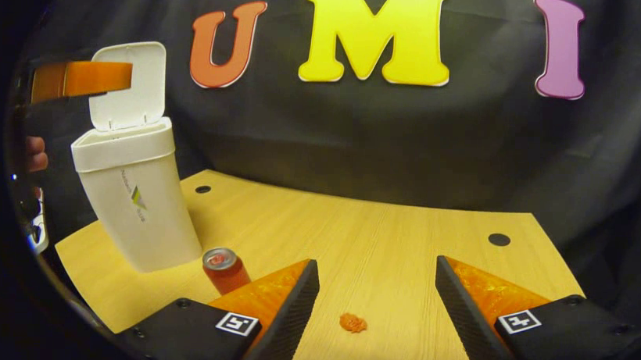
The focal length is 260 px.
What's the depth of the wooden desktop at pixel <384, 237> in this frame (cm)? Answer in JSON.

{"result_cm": 53.3}

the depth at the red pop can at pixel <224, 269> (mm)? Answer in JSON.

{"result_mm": 301}

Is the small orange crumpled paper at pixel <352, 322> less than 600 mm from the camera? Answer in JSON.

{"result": true}

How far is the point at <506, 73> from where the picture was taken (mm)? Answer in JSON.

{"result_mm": 352}

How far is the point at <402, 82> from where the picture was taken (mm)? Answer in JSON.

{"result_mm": 458}

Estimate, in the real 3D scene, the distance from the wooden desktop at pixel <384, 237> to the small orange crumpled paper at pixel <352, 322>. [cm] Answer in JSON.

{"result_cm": 25.4}

